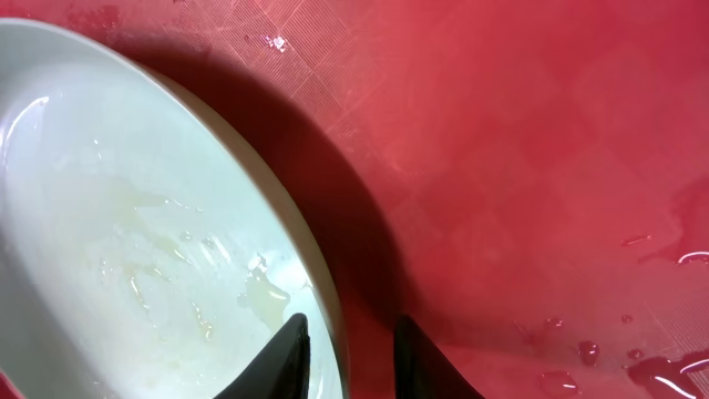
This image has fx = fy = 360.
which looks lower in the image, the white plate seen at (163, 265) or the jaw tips The jaw tips.
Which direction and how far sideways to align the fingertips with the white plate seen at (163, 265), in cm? Left by 6cm.
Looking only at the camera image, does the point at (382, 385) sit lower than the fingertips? Yes.
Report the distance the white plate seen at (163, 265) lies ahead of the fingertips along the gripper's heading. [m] 0.03m.
